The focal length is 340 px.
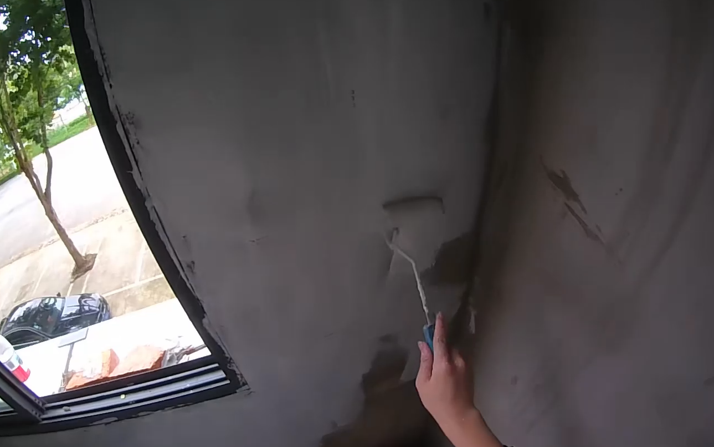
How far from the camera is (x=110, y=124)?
0.293 m

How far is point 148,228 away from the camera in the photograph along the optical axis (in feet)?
1.237

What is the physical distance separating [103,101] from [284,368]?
591mm

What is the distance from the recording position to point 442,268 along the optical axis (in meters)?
0.664

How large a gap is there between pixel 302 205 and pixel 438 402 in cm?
33.4

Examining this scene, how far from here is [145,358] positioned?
64.4 cm

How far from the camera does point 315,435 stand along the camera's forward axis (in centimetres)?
91.7

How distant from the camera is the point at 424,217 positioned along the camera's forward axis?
1.835 ft

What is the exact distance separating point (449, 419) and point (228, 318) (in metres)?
0.382

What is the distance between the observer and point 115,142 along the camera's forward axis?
12.05 inches

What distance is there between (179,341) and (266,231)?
1.733ft

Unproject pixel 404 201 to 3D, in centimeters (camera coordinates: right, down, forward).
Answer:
(7.3, -3.5, 52.6)

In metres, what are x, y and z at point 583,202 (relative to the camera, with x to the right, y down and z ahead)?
(0.315, -0.035, 0.393)

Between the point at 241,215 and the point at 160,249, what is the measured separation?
0.123 meters

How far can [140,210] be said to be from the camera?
14.13 inches

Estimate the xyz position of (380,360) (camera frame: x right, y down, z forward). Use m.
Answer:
(0.063, 0.338, 0.794)

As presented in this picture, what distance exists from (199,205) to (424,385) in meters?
0.391

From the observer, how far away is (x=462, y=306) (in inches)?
29.83
